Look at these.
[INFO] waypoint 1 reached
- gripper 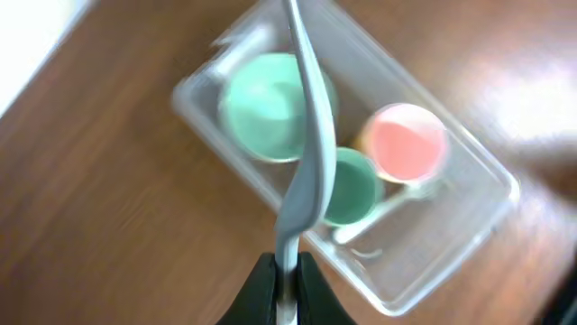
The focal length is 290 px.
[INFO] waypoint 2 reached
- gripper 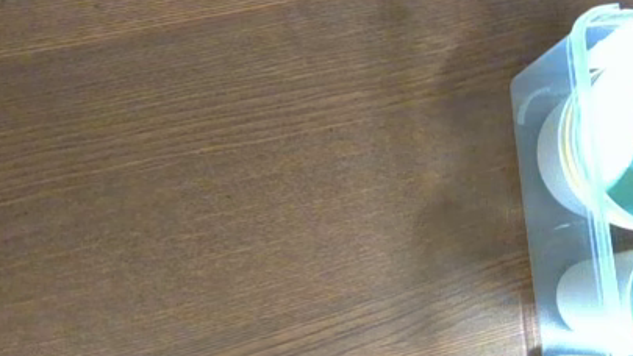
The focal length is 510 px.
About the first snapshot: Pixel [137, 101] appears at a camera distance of 41 cm.
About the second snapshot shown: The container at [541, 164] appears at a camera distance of 37 cm.
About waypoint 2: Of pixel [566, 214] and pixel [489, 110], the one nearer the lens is pixel [566, 214].
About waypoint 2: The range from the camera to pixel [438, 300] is 38 cm.
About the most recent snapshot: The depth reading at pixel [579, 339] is 35 cm.
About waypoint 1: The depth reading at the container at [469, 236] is 38 cm.
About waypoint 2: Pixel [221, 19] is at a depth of 39 cm.
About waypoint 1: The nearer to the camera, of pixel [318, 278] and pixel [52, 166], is pixel [318, 278].
